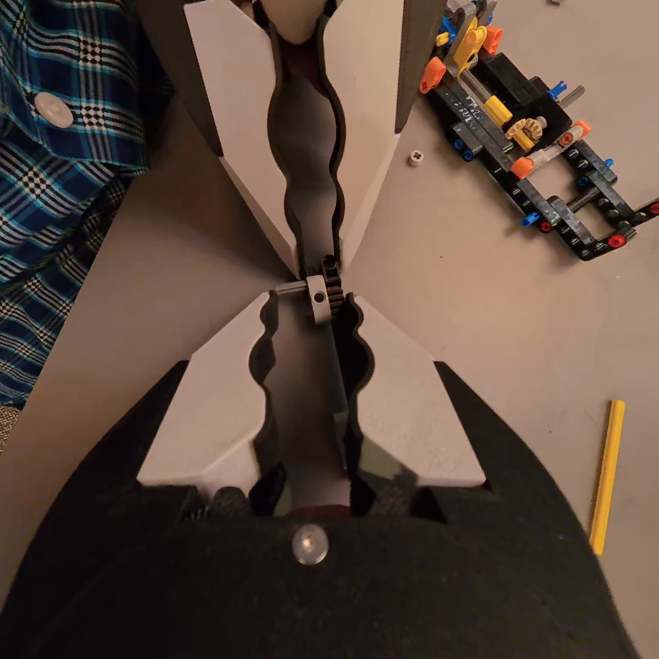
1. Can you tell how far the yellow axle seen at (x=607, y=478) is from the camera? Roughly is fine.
The yellow axle seen at (x=607, y=478) sits about 6 in away.
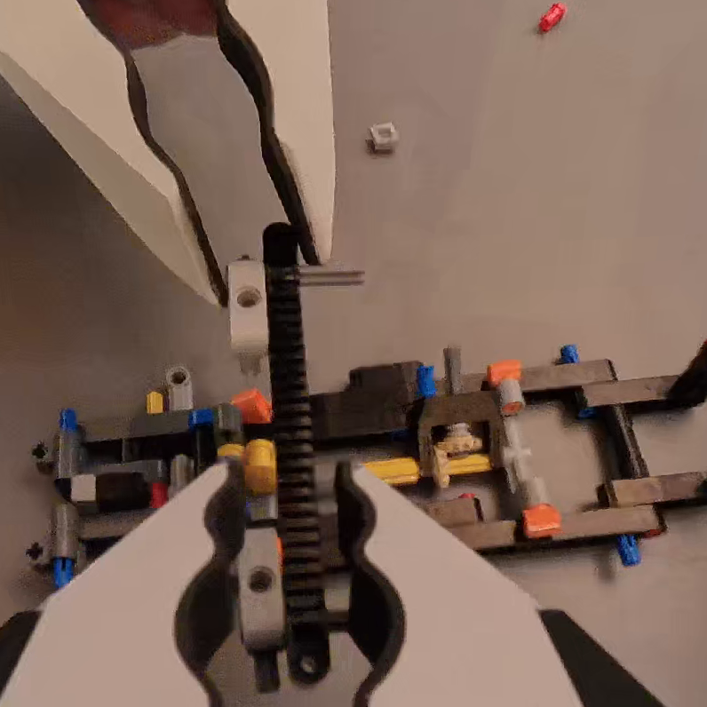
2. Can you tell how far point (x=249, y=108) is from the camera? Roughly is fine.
Point (x=249, y=108) sits about 12 in away.
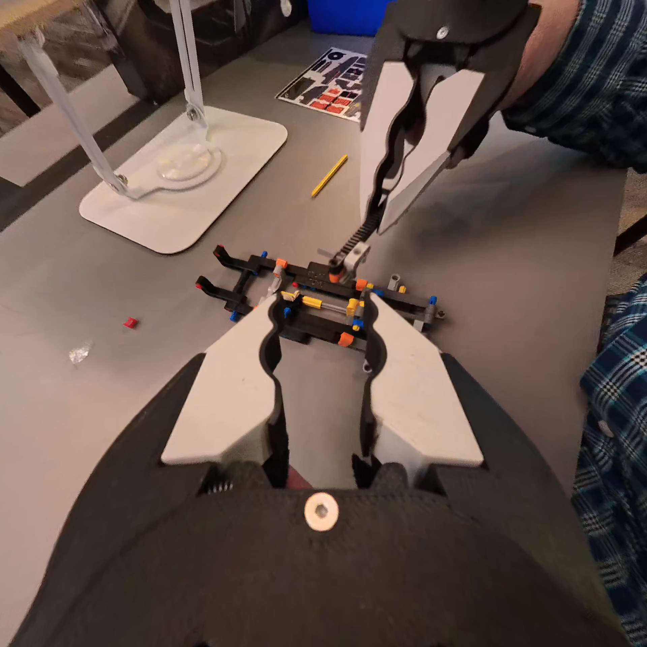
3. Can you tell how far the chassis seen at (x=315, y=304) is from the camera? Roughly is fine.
The chassis seen at (x=315, y=304) sits about 9 in away.
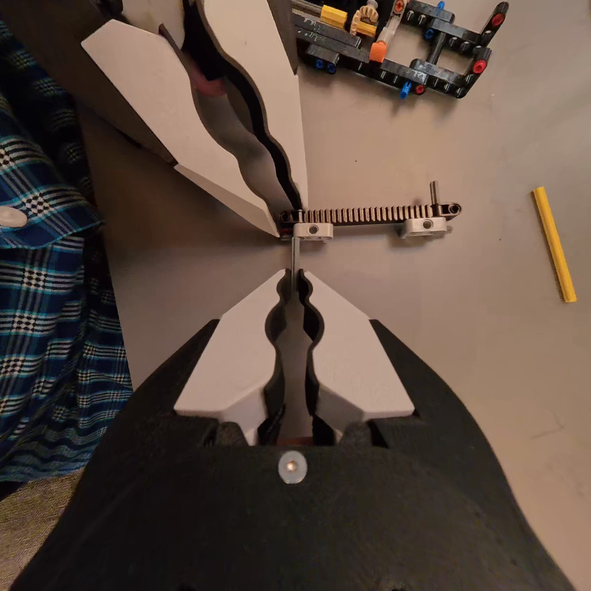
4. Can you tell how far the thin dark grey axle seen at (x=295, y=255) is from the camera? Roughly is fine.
The thin dark grey axle seen at (x=295, y=255) sits about 6 in away.
